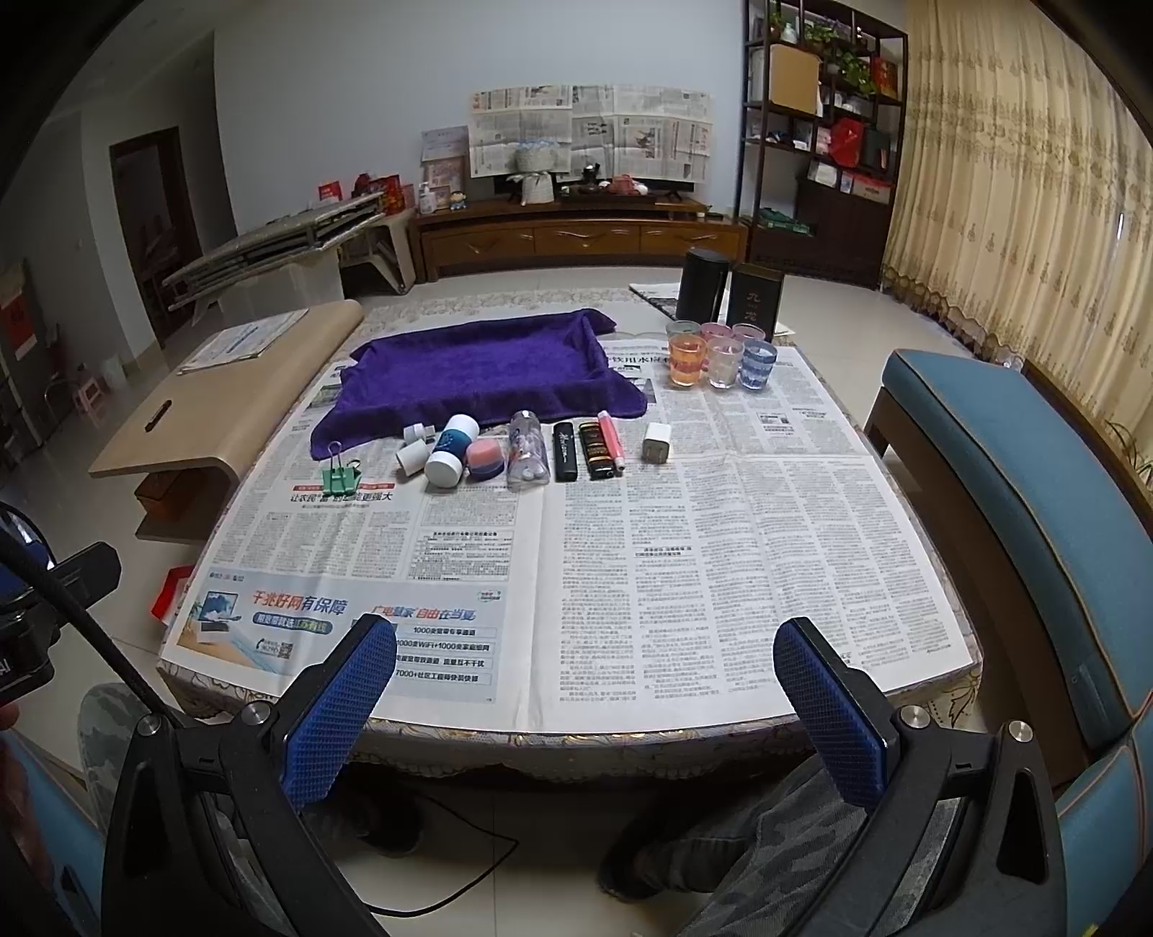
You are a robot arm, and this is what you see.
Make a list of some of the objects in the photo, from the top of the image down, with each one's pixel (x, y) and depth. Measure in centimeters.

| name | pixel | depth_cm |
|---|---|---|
| black box | [705, 274] | 60.5 |
| black box | [756, 290] | 59.3 |
| glass cup | [744, 331] | 55.2 |
| glass cup | [687, 350] | 50.6 |
| glass cup | [724, 354] | 50.5 |
| glass cup | [758, 359] | 50.9 |
| purple cloth | [555, 367] | 56.8 |
| small white cube | [656, 441] | 42.9 |
| pink tube | [613, 445] | 43.7 |
| pink round container | [484, 456] | 40.9 |
| black gold battery pack | [565, 458] | 43.1 |
| black gold battery pack | [599, 463] | 42.5 |
| clear plastic bottle | [528, 465] | 41.2 |
| white blue bottle | [444, 468] | 40.1 |
| green binder clip | [339, 479] | 41.5 |

